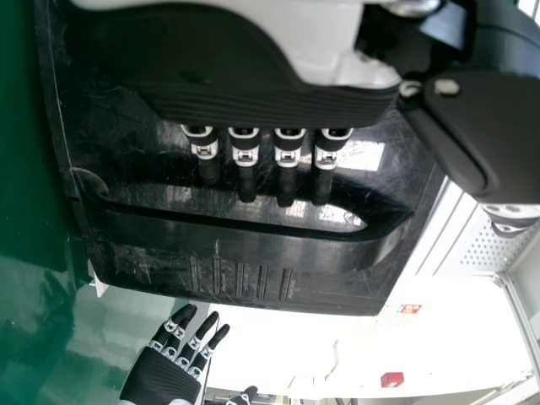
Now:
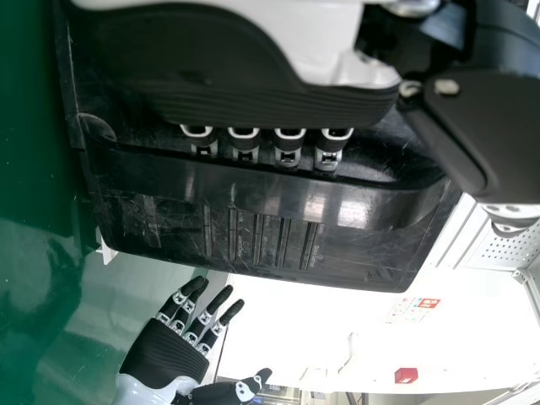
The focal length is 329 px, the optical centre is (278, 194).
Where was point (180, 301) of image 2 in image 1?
[171, 329]
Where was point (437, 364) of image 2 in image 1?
[422, 367]
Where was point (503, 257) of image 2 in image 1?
[481, 263]
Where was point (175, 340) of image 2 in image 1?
[168, 366]
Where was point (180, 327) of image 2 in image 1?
[172, 353]
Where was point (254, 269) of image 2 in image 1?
[237, 301]
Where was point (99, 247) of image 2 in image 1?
[92, 281]
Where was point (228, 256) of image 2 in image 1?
[213, 291]
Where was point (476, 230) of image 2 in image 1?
[453, 239]
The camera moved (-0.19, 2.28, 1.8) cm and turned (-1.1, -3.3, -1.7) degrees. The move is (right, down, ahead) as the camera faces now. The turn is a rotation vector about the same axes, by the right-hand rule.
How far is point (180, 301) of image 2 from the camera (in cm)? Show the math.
Match in image 1: (171, 329)
Lens distortion: too large to triangulate
Depth by eye ≈ 28.0 cm
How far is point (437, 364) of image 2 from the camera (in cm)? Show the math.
Match in image 1: (422, 367)
Lens distortion: too large to triangulate
Depth by eye ≈ 108.5 cm
